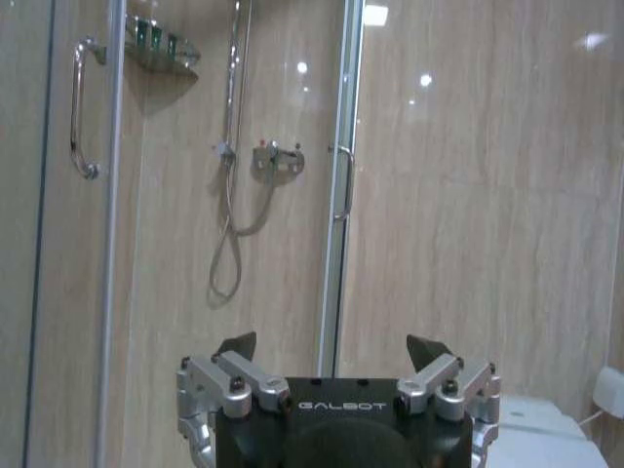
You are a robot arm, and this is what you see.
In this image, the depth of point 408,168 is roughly 1.24m.
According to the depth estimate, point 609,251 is 1.21m from the camera.
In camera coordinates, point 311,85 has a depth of 1.26m.
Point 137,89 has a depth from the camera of 1.21m.
